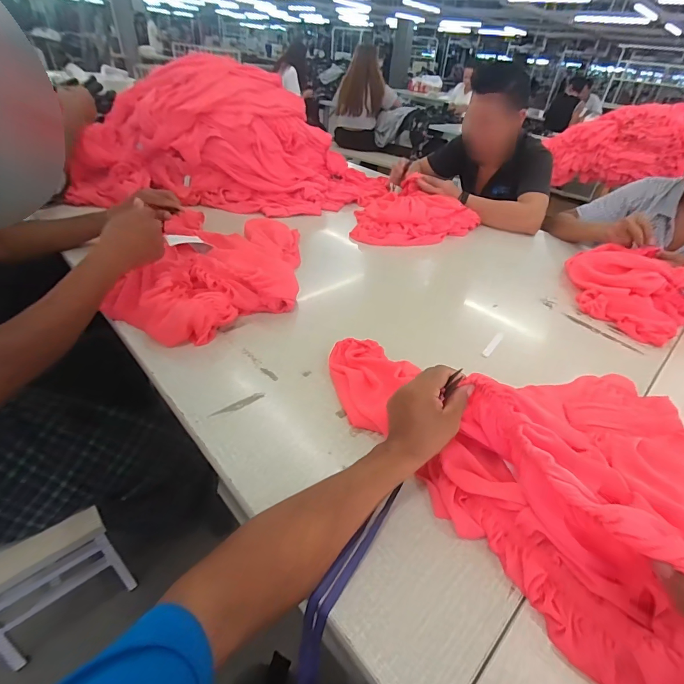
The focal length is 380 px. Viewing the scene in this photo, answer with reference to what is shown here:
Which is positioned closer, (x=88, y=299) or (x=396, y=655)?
(x=396, y=655)

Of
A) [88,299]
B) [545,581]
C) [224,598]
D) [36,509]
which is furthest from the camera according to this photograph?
[36,509]

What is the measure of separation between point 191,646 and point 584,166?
8.213 feet

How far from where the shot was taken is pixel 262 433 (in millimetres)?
510

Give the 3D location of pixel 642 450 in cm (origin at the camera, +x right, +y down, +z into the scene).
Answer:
(39.4, 14.2, 48.2)

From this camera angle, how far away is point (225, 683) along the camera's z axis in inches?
23.48

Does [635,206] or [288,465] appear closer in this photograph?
[288,465]

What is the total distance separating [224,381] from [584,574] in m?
0.483

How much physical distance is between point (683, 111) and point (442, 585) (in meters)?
2.581

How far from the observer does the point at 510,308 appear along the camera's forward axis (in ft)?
2.620

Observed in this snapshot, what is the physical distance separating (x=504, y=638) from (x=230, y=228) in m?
1.083

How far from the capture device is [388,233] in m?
1.024

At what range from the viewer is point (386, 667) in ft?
1.071

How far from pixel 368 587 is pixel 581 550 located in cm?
21.0

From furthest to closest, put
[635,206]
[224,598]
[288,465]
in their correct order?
1. [635,206]
2. [288,465]
3. [224,598]

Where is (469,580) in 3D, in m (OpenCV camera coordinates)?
(0.129, 0.240, 0.381)

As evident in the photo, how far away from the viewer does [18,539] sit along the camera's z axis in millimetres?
655

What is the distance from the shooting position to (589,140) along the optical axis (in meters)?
1.926

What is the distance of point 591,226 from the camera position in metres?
0.989

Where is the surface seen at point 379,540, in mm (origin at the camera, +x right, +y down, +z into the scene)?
(40, 210, 405)

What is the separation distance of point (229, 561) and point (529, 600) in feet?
0.943

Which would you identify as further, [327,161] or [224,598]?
[327,161]

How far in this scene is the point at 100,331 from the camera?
29.66 inches
